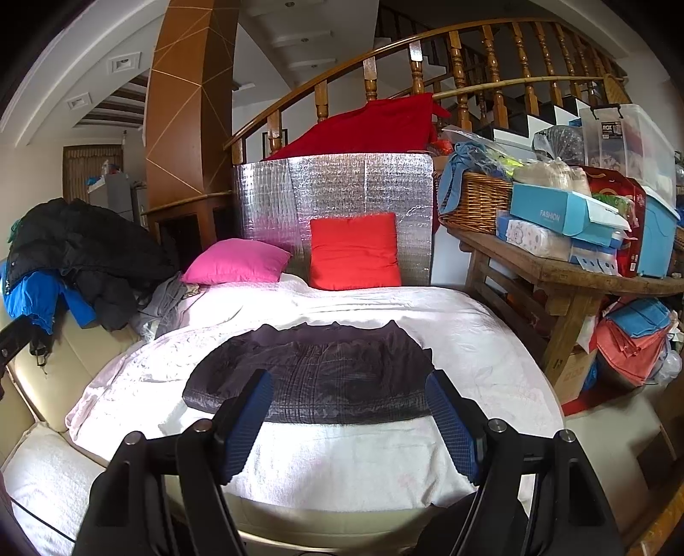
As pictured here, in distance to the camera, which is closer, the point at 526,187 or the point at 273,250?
the point at 526,187

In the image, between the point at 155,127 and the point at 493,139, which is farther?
the point at 493,139

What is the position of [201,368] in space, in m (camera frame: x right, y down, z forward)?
(-0.314, 0.143, 0.500)

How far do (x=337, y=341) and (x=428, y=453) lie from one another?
1.060ft

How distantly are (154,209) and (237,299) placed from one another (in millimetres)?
738

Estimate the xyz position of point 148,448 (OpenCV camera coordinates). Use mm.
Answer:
(-68, 51, 62)

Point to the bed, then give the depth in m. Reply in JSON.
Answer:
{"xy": [354, 461], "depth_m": 0.378}

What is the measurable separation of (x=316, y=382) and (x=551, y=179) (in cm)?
85.6

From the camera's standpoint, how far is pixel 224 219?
1.214m

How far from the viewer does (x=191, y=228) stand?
3.554 feet

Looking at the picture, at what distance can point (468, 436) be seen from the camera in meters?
0.072

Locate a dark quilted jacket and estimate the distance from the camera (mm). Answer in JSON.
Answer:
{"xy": [316, 377], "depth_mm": 478}

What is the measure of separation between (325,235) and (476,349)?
857 mm

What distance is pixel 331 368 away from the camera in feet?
1.654

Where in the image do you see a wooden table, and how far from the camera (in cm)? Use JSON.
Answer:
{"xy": [568, 278], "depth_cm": 51.0}

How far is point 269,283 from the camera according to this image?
3.143 ft

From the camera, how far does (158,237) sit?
1020mm

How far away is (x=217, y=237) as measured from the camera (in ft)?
3.816

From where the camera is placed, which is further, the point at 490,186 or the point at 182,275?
the point at 182,275

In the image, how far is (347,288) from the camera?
110.7 cm
